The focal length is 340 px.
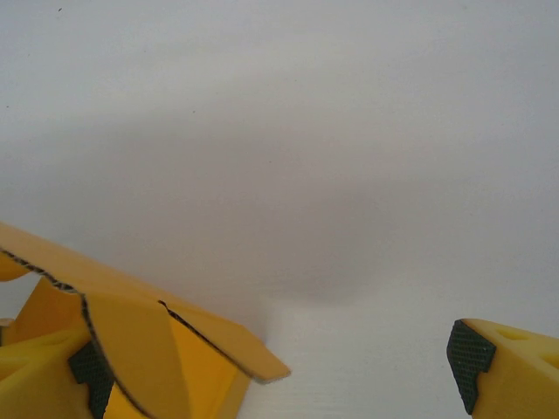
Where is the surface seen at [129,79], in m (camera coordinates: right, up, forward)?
(-0.157, 0.134, 0.350)

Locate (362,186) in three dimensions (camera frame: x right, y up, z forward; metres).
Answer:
(0.061, 0.017, 0.260)

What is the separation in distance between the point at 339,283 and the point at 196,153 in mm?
166

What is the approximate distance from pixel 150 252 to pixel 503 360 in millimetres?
249

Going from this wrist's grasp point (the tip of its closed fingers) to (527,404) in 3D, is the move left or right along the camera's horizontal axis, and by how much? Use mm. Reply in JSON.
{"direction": "right", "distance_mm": 47}

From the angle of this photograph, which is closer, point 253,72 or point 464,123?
point 464,123

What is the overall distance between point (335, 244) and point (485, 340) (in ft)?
0.550

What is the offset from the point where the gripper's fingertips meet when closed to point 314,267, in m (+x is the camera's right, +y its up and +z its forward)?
(0.022, -0.006, 0.149)

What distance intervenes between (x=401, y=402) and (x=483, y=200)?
146 millimetres

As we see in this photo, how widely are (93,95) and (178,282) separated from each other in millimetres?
230

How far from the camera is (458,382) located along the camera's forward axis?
0.091 metres

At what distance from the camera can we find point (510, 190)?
0.779ft

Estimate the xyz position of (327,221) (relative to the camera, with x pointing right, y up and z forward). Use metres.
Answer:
(0.034, -0.009, 0.255)

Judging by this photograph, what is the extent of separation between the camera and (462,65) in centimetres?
28.3

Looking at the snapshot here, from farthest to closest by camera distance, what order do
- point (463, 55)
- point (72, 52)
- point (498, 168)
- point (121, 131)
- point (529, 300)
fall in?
1. point (72, 52)
2. point (121, 131)
3. point (463, 55)
4. point (498, 168)
5. point (529, 300)

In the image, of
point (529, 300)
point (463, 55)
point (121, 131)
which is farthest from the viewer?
point (121, 131)

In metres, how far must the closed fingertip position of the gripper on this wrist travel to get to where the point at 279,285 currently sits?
0.150

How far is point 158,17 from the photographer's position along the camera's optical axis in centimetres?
38.0

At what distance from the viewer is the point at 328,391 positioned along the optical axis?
20.9 cm

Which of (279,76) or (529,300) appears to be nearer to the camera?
(529,300)

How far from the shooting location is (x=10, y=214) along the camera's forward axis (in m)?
0.312

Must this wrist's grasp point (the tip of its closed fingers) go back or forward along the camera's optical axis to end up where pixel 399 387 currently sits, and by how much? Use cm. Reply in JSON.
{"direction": "forward", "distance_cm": 11.0}

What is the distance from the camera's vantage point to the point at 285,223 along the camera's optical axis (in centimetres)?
26.0

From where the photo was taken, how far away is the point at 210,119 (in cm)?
31.1

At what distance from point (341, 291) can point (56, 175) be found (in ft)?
0.924

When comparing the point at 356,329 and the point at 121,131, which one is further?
the point at 121,131

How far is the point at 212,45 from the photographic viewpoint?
1.141 feet
